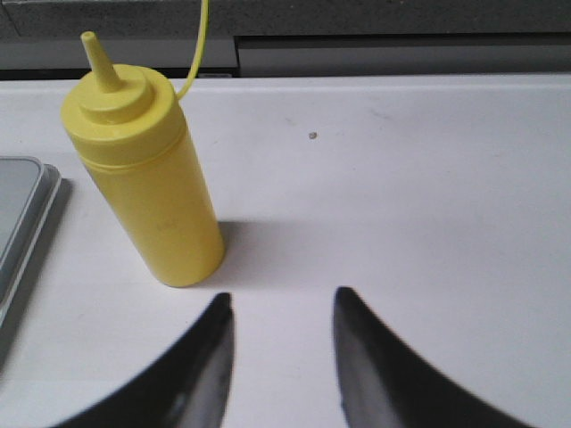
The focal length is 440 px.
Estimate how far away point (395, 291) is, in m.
0.337
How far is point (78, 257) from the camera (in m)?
0.365
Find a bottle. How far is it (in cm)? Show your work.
Pixel: (123, 120)
Edge pixels: (94, 181), (189, 132)
Apparent size = √((189 - 94)² + (181 - 132)²) = 107 px
Physical size ≈ 5.8 cm
Distance = focal length · physical size / apparent size = 440 · 5.8 / 107 = 23.9 cm
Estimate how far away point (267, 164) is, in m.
0.421
